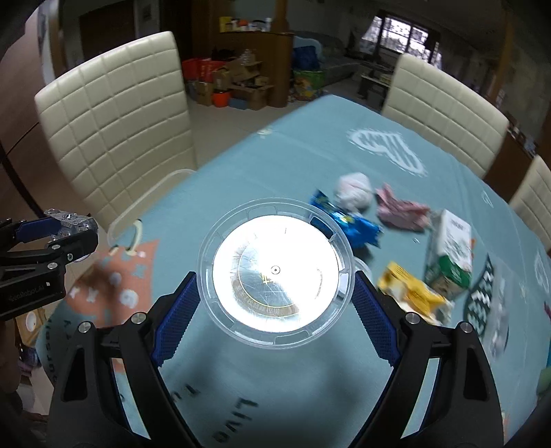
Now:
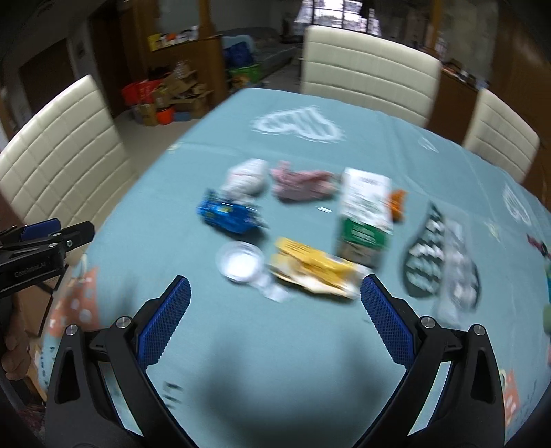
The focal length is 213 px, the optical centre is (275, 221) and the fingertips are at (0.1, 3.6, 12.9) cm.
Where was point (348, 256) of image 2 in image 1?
[437, 289]
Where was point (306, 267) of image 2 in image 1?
[409, 293]
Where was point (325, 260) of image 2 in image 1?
[425, 290]
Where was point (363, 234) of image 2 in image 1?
[455, 273]
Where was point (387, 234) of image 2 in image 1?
[469, 277]
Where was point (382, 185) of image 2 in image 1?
[466, 231]
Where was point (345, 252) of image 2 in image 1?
[436, 285]
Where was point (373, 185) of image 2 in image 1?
[460, 229]
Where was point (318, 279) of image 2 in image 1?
[411, 306]
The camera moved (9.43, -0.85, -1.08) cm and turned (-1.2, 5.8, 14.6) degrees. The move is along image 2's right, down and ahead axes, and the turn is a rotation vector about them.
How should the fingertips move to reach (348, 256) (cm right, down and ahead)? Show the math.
In image 1: (437, 289)
Lens distortion: too large to triangulate
Estimated depth ≈ 19.7 cm
Right of the camera ≈ 7.2 cm
Down from the camera ≈ 3.4 cm
Offset = (right, down, depth) - fingertips = (7.2, 3.4, 19.7) - (0.1, 3.6, 12.9) = (7.1, -0.2, 6.8) cm
Would closing now pinch that exact spot? no
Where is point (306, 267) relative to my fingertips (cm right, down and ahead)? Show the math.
In image 1: (409, 293)
Lens distortion: too large to triangulate
Estimated depth ≈ 18.9 cm
Right of the camera ≈ 2.9 cm
Down from the camera ≈ 4.2 cm
Offset = (right, down, depth) - fingertips = (2.9, 4.2, 18.9) - (0.1, 3.6, 12.9) = (2.8, 0.6, 6.0) cm
Would closing now pinch that exact spot? no
